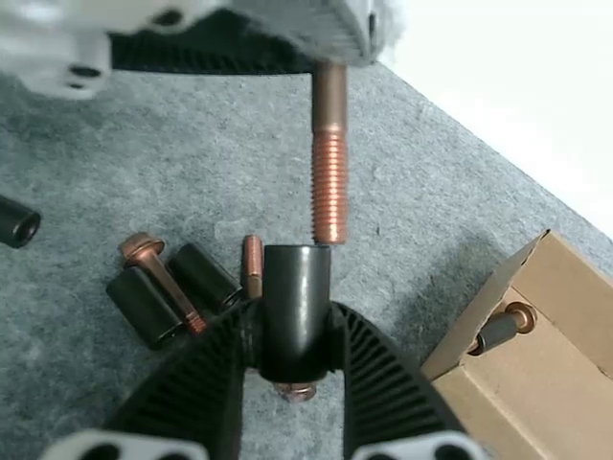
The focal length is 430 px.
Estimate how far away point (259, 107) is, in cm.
31.0
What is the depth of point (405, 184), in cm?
32.8
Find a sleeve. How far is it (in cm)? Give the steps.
Pixel: (296, 306)
Edge pixels: (294, 244), (294, 382)
Apparent span = 382 - 244 = 138 px
Physical span ≈ 3.6 cm
Depth = focal length * physical span / apparent span = 430 * 3.6 / 138 = 11.2 cm
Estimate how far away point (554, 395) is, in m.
0.256
